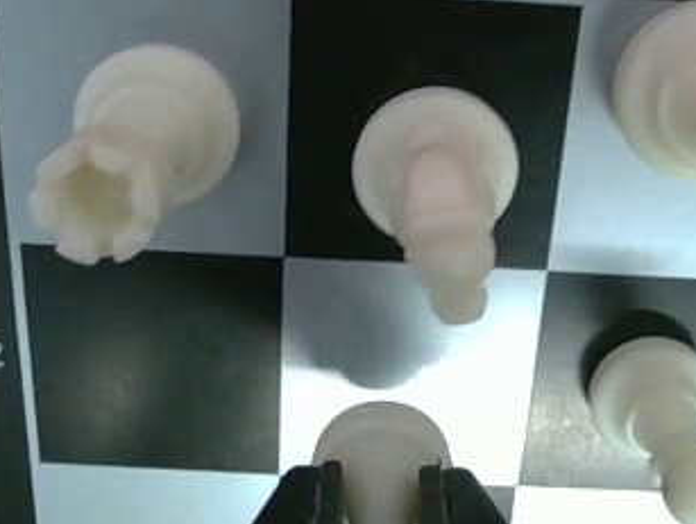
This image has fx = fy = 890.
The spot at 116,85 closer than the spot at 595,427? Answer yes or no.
Yes
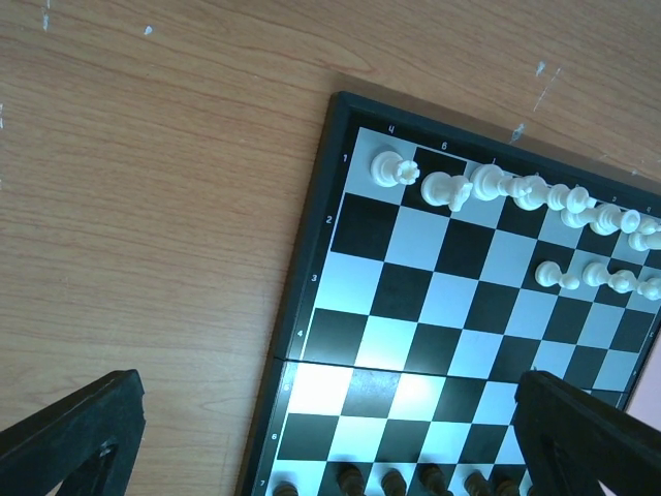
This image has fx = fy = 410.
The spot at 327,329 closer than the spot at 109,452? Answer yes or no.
No
